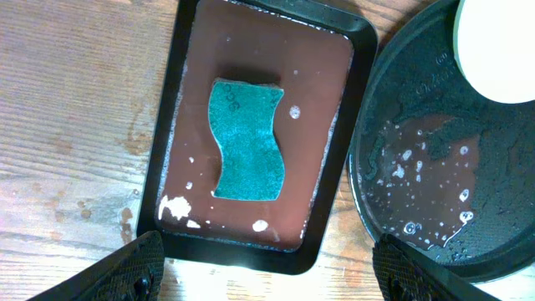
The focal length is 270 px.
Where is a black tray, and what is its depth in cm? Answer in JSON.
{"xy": [361, 52], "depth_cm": 29.0}
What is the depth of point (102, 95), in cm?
26.9
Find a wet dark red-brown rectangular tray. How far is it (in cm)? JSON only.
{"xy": [325, 84], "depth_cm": 29.8}
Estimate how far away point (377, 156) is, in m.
0.320
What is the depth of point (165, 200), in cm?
29.4
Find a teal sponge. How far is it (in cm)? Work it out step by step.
Pixel: (247, 137)
Opposite edges: (245, 82), (247, 199)
Span in the image = √((247 − 245)² + (199 − 82)²) = 117 px
Actual span ≈ 11.7 cm
Distance = focal length × actual span ÷ span in the image = 270 × 11.7 ÷ 117 = 27.0 cm
